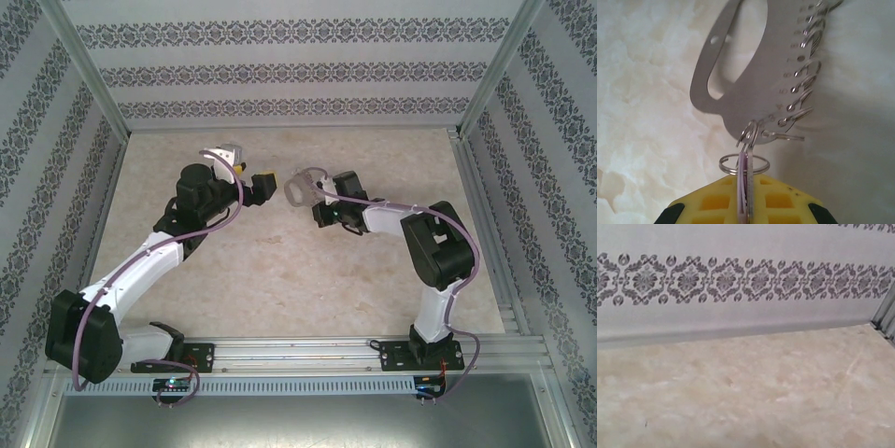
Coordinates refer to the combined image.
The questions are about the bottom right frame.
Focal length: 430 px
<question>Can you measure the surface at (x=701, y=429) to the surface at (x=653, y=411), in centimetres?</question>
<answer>5.7</answer>
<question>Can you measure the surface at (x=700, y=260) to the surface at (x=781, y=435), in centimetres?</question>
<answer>24.8</answer>
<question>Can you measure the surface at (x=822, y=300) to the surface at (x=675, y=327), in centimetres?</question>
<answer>27.6</answer>
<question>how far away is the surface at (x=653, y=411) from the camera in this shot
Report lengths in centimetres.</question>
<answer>47.7</answer>
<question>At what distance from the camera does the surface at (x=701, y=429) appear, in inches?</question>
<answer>18.7</answer>
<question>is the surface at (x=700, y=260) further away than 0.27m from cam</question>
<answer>Yes</answer>
